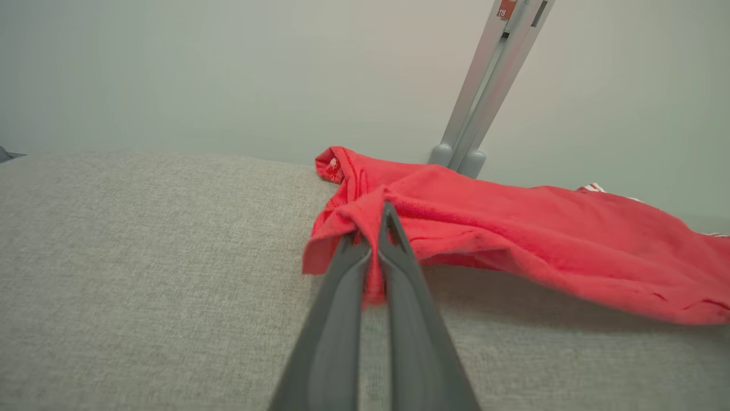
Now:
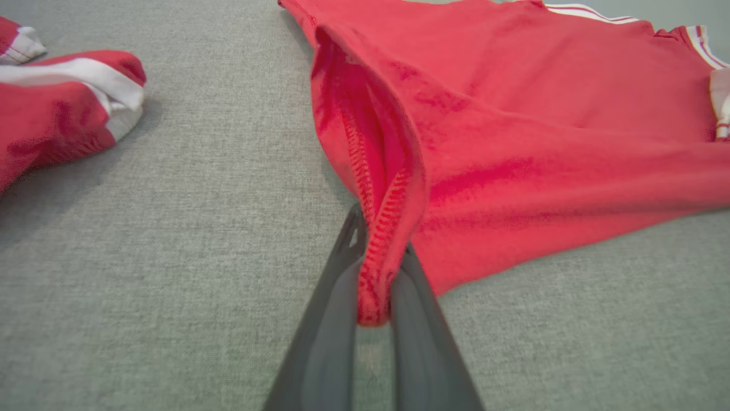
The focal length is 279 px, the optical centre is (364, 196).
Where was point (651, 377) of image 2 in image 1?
out of view
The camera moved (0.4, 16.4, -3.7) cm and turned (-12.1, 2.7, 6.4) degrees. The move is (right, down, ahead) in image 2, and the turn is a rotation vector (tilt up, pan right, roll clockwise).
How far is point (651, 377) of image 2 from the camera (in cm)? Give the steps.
Match in image 1: out of view, so can't triangulate
Depth by eye ≈ 10.2 cm
